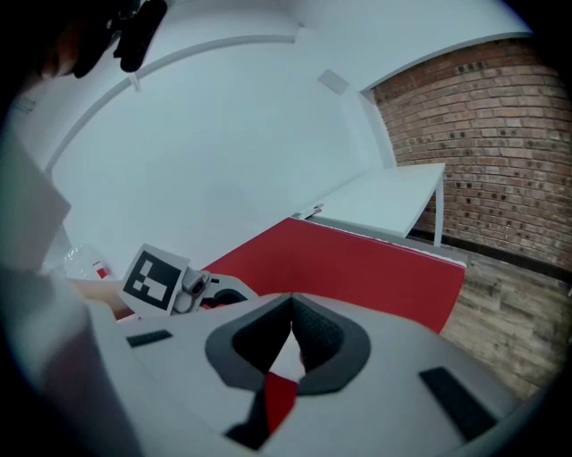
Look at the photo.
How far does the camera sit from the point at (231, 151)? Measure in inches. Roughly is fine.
27
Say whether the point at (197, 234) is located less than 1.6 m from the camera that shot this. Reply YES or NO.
YES
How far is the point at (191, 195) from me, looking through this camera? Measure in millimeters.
651
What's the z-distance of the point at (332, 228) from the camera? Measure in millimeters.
502
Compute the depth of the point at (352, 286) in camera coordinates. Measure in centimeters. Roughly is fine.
25
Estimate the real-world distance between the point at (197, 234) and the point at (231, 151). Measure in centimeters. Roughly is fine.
52
